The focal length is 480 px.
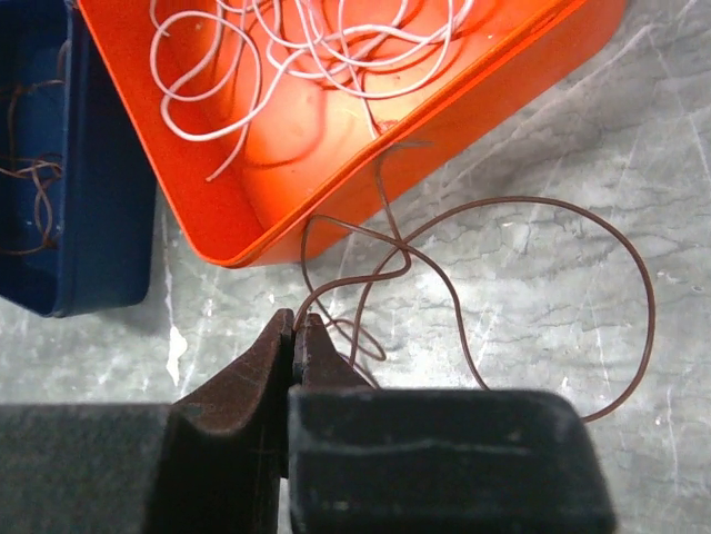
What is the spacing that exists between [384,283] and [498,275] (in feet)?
0.169

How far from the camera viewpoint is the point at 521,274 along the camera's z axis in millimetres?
200

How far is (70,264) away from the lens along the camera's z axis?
25.7cm

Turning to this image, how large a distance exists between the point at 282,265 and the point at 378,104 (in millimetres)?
95

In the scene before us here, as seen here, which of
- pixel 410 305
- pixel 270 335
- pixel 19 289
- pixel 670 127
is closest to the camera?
pixel 270 335

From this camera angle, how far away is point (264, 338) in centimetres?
11.6

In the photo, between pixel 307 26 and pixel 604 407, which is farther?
pixel 307 26

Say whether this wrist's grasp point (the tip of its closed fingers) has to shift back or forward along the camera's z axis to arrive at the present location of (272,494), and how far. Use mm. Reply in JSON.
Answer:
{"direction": "back", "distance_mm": 89}

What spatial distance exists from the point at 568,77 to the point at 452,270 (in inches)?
3.39

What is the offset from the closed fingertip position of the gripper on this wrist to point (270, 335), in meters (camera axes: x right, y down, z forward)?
(-0.004, -0.001, -0.031)

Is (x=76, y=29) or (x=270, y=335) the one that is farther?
(x=76, y=29)

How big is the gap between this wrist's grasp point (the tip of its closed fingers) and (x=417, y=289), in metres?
0.086

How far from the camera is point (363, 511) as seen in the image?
0.095 feet

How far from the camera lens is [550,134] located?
19.0 cm

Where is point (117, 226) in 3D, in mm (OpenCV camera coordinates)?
(-144, -24, 279)

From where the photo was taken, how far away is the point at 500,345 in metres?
0.206

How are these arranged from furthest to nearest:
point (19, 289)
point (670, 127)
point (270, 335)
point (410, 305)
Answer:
1. point (19, 289)
2. point (410, 305)
3. point (670, 127)
4. point (270, 335)

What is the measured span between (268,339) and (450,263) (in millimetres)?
119

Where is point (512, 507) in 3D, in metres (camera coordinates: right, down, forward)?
(0.009, 0.015, 0.030)

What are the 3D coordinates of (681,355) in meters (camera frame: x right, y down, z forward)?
(0.114, 0.031, 0.177)

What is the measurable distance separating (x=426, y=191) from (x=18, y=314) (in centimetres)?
38.5

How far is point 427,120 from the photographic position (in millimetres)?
159

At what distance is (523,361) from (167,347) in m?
0.219

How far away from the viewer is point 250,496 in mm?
54

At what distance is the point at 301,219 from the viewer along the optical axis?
0.610 feet

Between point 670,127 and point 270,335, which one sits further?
point 670,127

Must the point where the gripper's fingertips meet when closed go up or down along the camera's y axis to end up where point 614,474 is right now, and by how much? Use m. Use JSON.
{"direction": "down", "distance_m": 0.061}
